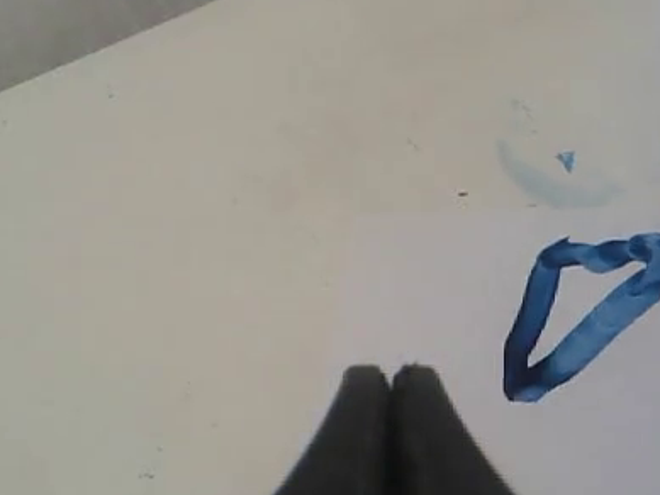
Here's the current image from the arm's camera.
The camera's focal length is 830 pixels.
<question>10 inches: is the spot at (440, 172) farther than that from the camera? Yes or no?</question>
<answer>Yes.</answer>
<question>What's the camera depth reading for the spot at (150, 367)?</question>
<answer>21.2 inches.</answer>
<question>Find the distance between the spot at (268, 458) and the camera.</question>
<answer>18.7 inches.</answer>
<question>If you measured straight from the spot at (172, 400) to the spot at (313, 236) with a ruler, what would you get?</question>
<answer>5.7 inches.</answer>
